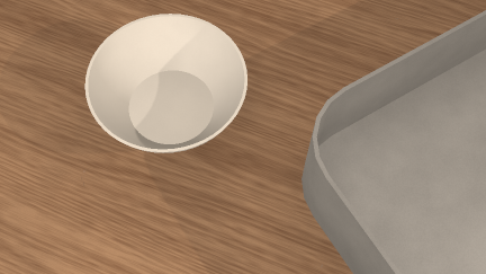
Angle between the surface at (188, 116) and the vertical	90°
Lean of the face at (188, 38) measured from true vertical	31°
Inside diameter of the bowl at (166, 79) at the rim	3.6 inches
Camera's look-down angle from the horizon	63°
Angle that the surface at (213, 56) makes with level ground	58°
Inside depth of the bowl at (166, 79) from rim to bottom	1.3 inches
